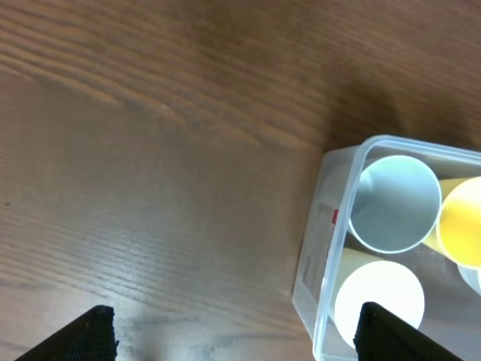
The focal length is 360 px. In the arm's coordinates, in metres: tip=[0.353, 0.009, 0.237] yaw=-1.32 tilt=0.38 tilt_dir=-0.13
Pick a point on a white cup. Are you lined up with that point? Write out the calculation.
White cup: at (374, 279)
Going straight down, the gripper lands at: (189, 205)
Error right in the image: about 0.139 m
Error up in the image: about -0.048 m
Image right, in the arm's axes = (cos(yaw), sin(yaw)) = (cos(-1.32), sin(-1.32)) = (0.248, -0.969)
Image up, in the arm's axes = (-sin(yaw), cos(yaw)) = (0.969, 0.248)
Move = error right * image right + error up * image up = 0.139 * (0.248, -0.969) + (-0.048) * (0.969, 0.248) = (-0.012, -0.147) m
New position = tip + move = (0.353, 0.009) + (-0.012, -0.147) = (0.341, -0.138) m
Distance to move = sqrt((-0.012)^2 + (-0.147)^2) = 0.147 m
Lined up (within 0.02 m)? 0.147 >= 0.02, so no
